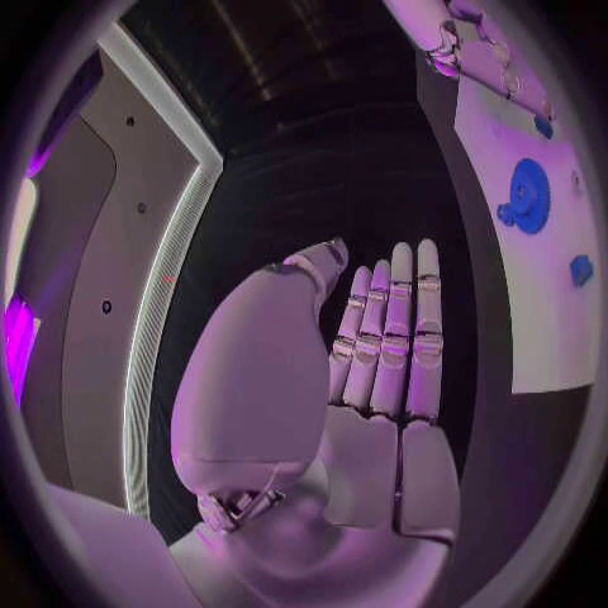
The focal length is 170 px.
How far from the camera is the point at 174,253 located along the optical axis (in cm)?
95.7

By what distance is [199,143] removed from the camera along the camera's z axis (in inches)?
39.68

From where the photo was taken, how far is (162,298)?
885mm

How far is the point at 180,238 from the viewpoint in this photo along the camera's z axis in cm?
99.3

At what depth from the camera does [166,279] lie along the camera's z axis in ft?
2.993

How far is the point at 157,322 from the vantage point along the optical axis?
84.9 centimetres
